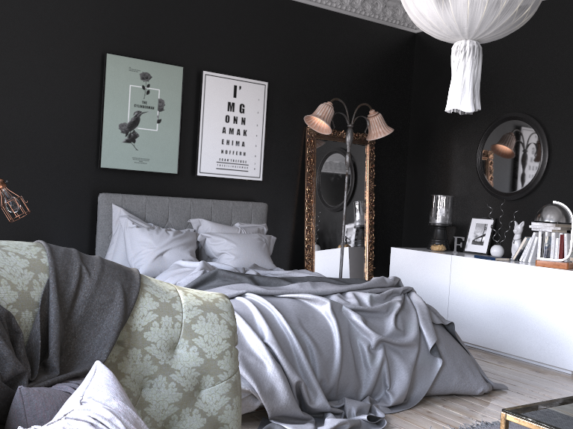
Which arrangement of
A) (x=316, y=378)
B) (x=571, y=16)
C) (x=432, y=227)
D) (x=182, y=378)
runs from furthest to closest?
(x=432, y=227) > (x=571, y=16) > (x=316, y=378) > (x=182, y=378)

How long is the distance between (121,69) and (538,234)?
423 centimetres

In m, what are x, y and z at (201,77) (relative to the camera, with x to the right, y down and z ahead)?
(-0.85, -1.36, 6.65)

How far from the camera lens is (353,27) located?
25.3ft

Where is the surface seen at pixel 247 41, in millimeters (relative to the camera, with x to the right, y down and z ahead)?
(-406, -1816, 6975)

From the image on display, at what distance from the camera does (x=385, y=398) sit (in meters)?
4.34

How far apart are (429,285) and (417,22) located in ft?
12.7

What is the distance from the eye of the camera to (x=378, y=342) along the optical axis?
4.39 meters

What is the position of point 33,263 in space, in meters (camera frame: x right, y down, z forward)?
(-0.76, 0.15, 2.00)

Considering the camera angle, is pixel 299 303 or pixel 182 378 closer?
pixel 182 378

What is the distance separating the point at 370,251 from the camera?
782 cm

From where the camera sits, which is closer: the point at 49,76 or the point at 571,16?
the point at 49,76

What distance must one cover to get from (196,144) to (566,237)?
12.0 feet

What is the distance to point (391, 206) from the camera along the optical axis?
8162 mm

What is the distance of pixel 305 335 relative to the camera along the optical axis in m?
4.15

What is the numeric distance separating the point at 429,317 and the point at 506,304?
1.71 metres

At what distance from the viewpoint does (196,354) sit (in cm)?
229

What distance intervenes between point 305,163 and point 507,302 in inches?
104

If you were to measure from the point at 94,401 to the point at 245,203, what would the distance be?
17.9 feet

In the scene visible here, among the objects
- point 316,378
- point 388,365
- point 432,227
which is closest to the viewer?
point 316,378

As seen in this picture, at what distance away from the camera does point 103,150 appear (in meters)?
6.17

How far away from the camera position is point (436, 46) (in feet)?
26.0
